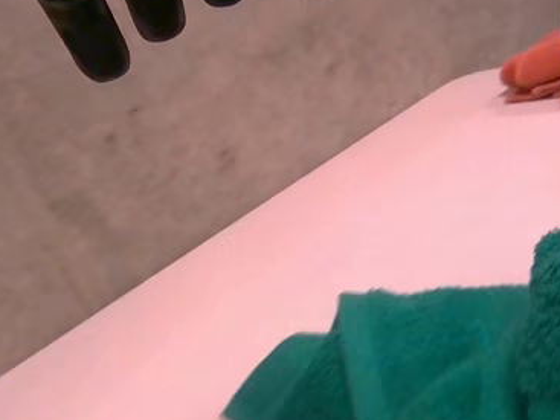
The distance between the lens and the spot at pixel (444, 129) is 70.4 cm.
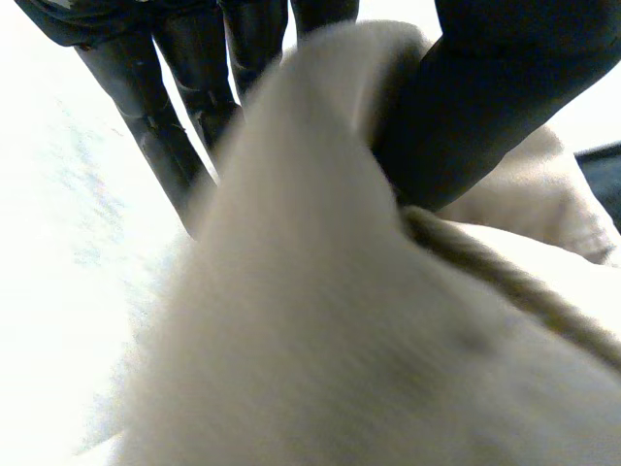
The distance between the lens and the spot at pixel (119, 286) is 55.2 cm.
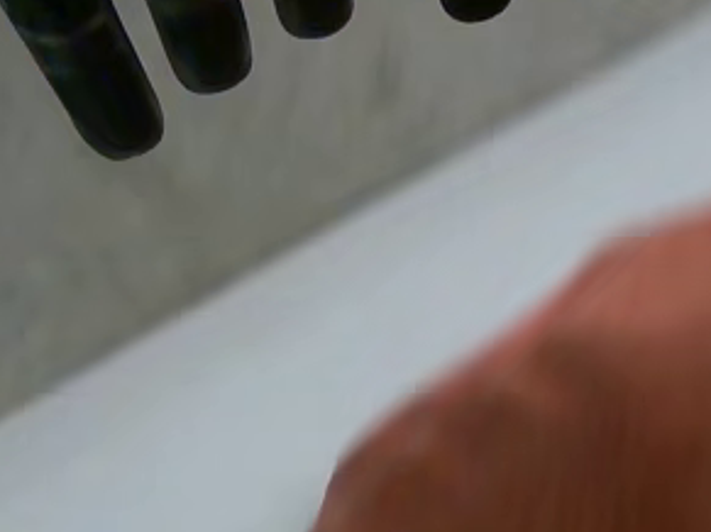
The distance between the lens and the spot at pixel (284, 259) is 64.6 cm.
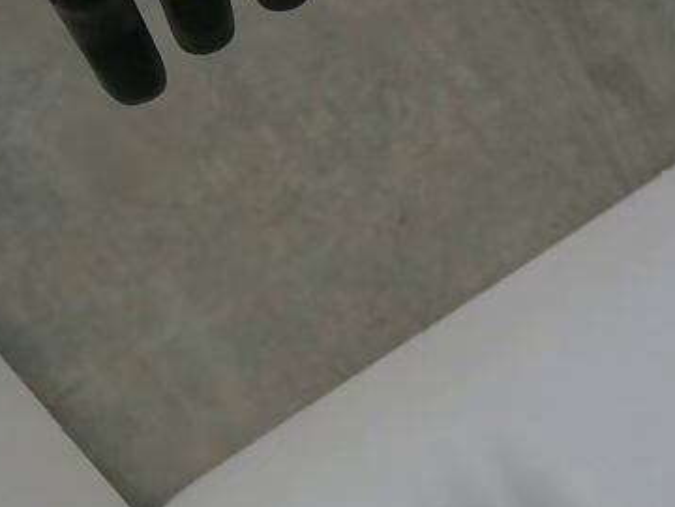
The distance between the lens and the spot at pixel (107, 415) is 69.5 cm.
